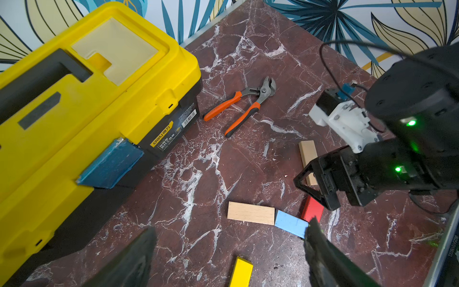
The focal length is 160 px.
Which direction, left or right, aligns the end effector with the red block at pixel [313, 209]? Answer: Right, as far as I can tell.
What's the horizontal offset of the big pliers at pixel [266, 91] from the tool tip in this view? Answer: Close to 3.7 inches right.
What is the lateral distance, with direction, from the gripper tips to the light-blue block at pixel [287, 222]? Answer: It's 4.4 inches right.
Gripper-to-yellow toolbox at pixel [99, 104] alignment offset, please. Answer: The offset is 5.9 inches left and 1.6 inches up.
In the image, to point at the big pliers at pixel [266, 91], up or down for the end effector? Answer: Move the hand up.
Let me know the depth of the light-blue block at pixel [287, 222]. Answer: Roughly 12.0 inches from the viewpoint.
